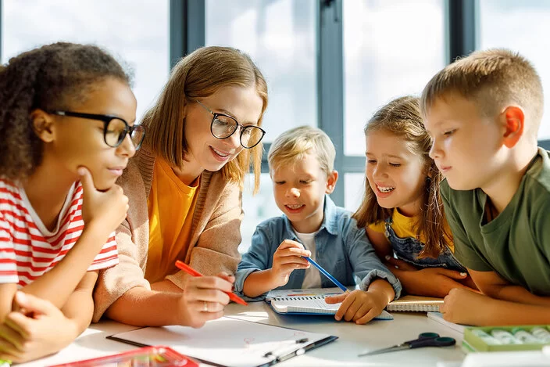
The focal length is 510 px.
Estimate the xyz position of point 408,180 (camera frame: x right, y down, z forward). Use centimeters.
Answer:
(35, -1, 134)

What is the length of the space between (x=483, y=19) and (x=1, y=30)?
2.36 metres

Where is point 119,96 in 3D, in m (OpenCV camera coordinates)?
(-0.27, -0.15, 0.87)

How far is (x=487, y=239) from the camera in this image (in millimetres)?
1017

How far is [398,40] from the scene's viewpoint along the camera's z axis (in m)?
2.68

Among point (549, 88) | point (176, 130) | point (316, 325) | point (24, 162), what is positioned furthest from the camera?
point (549, 88)

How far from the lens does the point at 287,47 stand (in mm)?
2551

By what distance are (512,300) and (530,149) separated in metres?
0.30

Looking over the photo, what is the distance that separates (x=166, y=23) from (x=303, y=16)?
680 millimetres

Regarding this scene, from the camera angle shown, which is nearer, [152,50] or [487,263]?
[487,263]

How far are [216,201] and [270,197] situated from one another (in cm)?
122

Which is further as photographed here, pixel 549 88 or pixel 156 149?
pixel 549 88

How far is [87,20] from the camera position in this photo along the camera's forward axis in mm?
2467

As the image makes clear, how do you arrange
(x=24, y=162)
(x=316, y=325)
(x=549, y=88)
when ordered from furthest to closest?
(x=549, y=88)
(x=316, y=325)
(x=24, y=162)

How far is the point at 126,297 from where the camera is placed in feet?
3.33

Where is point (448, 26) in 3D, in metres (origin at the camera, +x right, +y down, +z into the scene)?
(0.91, -0.82, 2.66)

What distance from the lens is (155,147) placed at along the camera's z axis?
1.23 meters

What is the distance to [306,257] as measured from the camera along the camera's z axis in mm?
1163

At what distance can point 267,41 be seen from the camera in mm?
2539

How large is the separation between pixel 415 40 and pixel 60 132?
2.26 meters

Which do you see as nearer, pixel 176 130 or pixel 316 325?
pixel 316 325

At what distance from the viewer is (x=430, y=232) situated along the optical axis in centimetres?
133

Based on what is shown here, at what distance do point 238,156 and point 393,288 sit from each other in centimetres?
52
